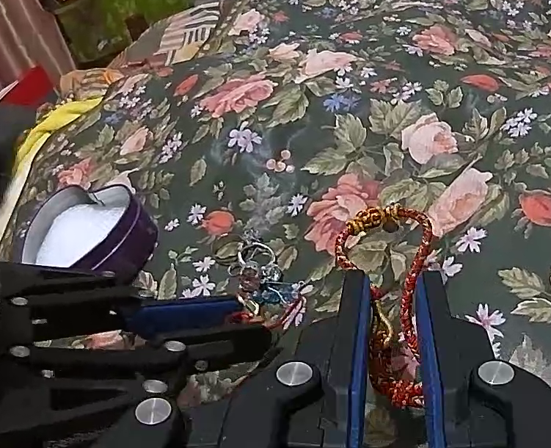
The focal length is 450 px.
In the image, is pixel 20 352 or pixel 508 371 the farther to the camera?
pixel 20 352

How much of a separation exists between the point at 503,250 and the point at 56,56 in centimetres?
202.2

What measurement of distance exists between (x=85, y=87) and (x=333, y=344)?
3.609 feet

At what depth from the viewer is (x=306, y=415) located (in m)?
0.08

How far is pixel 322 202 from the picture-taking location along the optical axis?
261mm

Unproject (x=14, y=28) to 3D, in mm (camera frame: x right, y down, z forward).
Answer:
(-1170, -760, 1577)

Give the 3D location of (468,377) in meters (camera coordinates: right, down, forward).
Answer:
(0.034, 0.030, 0.076)

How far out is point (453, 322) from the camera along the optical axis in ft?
0.30

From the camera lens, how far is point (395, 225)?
21.4cm

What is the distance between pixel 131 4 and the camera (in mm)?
1529

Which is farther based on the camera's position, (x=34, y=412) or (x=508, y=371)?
(x=34, y=412)

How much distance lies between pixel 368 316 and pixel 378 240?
119 mm

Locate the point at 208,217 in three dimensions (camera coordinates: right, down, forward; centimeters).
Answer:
(-4.5, -0.4, 30.0)

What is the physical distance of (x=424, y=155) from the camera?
0.805 feet

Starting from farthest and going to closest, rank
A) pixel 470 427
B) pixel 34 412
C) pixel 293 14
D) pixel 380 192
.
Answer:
pixel 293 14, pixel 380 192, pixel 34 412, pixel 470 427

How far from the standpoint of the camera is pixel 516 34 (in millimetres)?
479

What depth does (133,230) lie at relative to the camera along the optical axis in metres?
0.28

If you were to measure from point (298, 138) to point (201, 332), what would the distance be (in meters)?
0.16

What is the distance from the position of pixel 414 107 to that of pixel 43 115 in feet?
3.31

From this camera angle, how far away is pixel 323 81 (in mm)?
321

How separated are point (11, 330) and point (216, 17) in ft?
3.67

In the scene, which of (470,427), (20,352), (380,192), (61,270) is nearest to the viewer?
(470,427)

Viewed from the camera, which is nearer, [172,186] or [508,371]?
[508,371]
